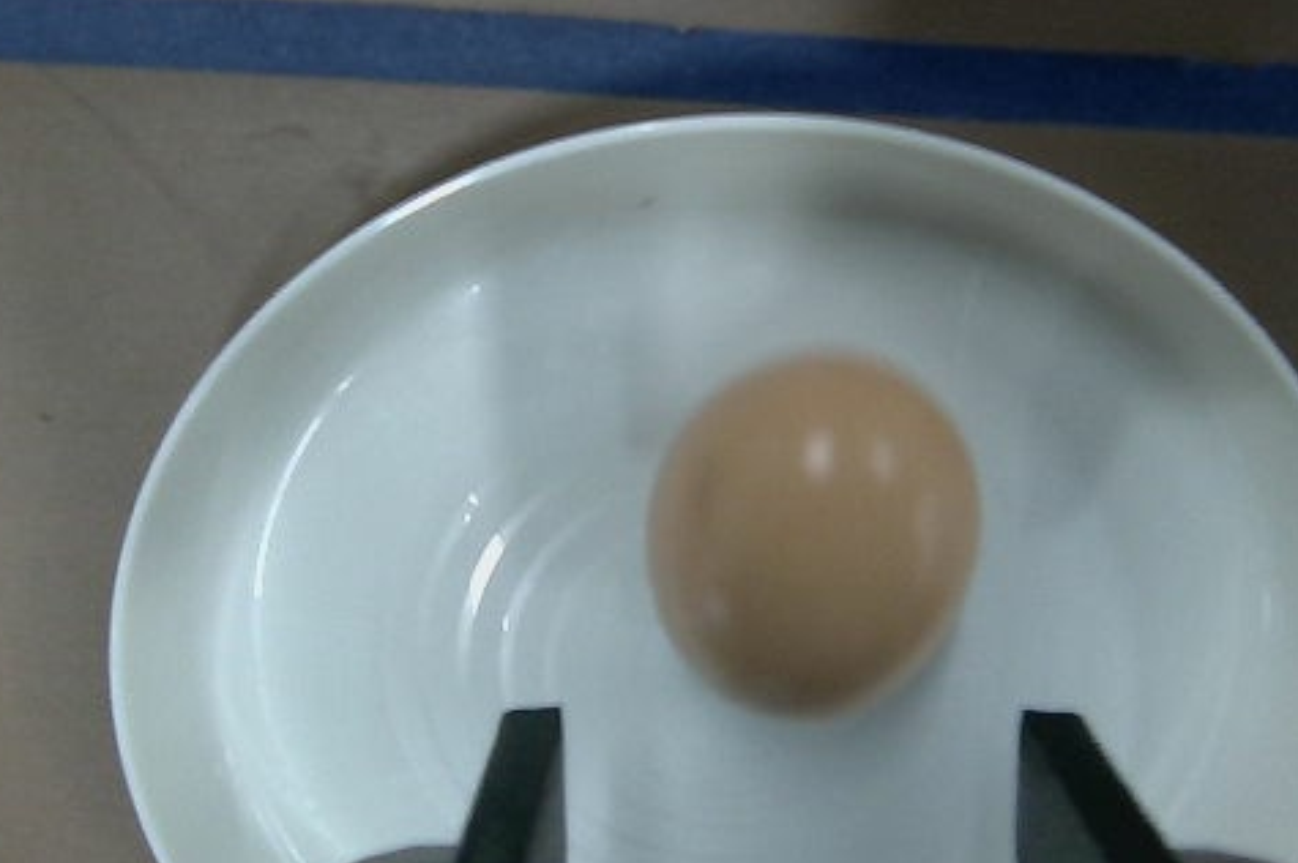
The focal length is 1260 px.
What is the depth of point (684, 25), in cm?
17.0
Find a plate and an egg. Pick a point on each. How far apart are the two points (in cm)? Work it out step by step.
Plate: pixel (332, 531), depth ≈ 19.2 cm
Egg: pixel (818, 525), depth ≈ 18.4 cm
Offset in the image plane ≈ 7.3 cm
Depth offset = 19.2 − 18.4 = 0.8 cm
Straight-line distance = √(offset in the image plane² + depth offset²) = √(7.3² + 0.8²) = 7.3 cm
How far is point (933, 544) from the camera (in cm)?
19.1
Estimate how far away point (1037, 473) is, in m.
0.188
